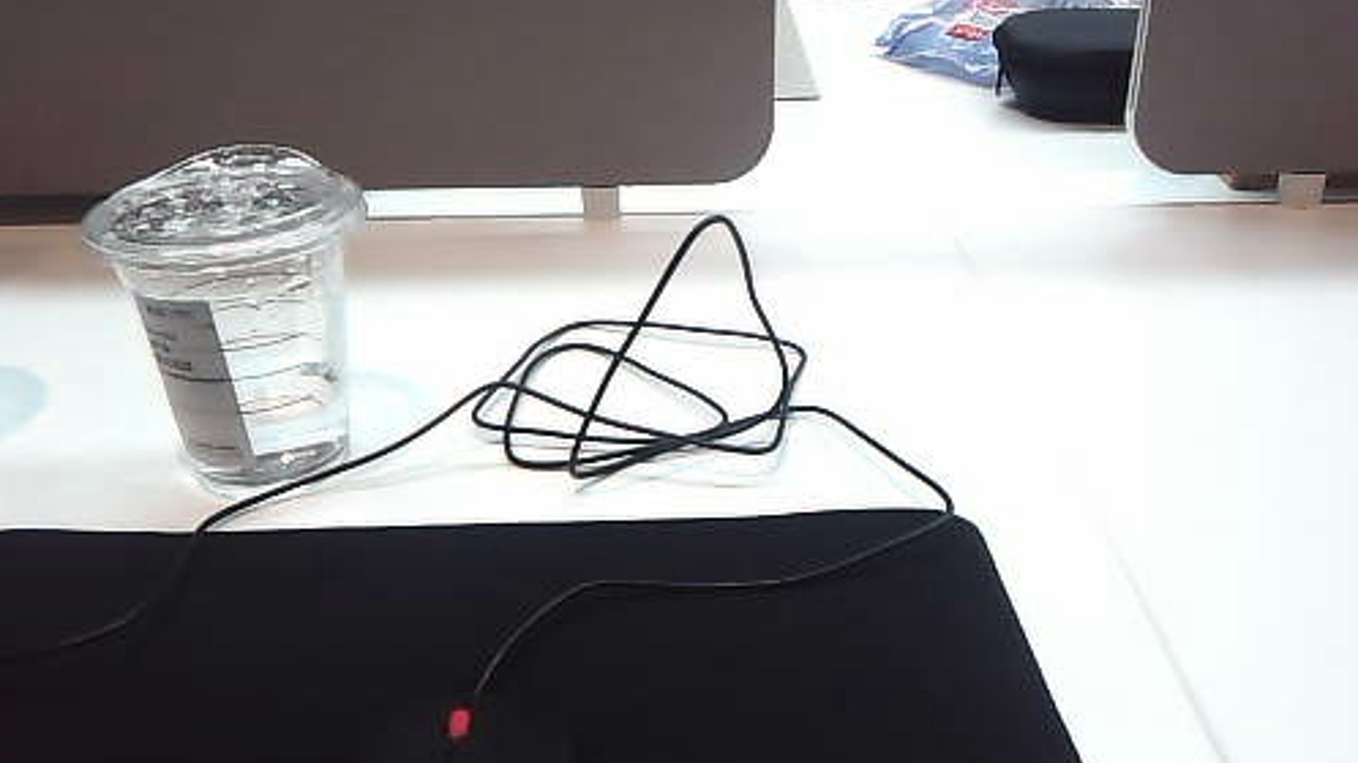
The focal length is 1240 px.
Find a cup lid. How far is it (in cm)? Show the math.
Pixel: (241, 200)
Edge pixels: (84, 222), (357, 188)
Span in pixels = sqrt((357 - 84)**2 + (222 - 188)**2) = 275 px
True span ~ 9.5 cm
Depth = focal length * true span / span in pixels = 1240 * 9.5 / 275 = 42.8 cm
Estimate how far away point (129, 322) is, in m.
0.624
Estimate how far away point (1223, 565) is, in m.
0.411
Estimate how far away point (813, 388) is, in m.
0.536
